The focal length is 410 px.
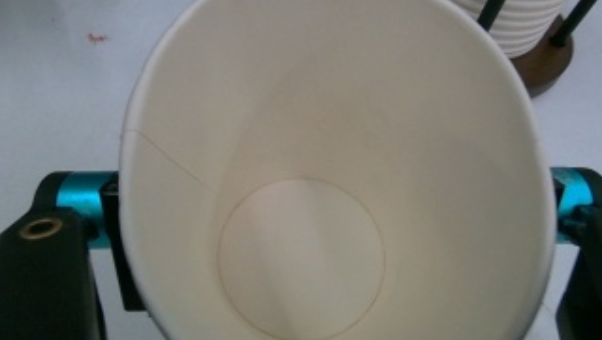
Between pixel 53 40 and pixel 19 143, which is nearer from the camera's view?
pixel 19 143

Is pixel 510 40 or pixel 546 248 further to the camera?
pixel 510 40

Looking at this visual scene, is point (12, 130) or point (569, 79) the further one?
point (569, 79)

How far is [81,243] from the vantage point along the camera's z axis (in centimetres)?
6.6

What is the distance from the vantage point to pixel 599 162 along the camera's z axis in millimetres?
194

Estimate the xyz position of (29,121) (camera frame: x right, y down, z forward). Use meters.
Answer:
(-0.128, -0.023, 0.184)

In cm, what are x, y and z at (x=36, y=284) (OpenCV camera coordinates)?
(-3.8, 1.6, 5.6)

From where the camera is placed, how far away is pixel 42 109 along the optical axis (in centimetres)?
18.8

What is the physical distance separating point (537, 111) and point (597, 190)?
14.2 cm

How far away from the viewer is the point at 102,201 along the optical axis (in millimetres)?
78

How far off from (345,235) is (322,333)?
27mm

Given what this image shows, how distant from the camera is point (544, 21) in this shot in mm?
194

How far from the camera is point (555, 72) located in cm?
20.9

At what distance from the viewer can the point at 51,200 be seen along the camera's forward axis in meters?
0.077

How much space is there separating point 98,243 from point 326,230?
6.0cm

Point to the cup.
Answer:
(324, 196)

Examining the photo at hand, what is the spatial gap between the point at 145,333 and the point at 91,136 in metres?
0.094

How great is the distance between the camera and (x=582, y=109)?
0.688 feet
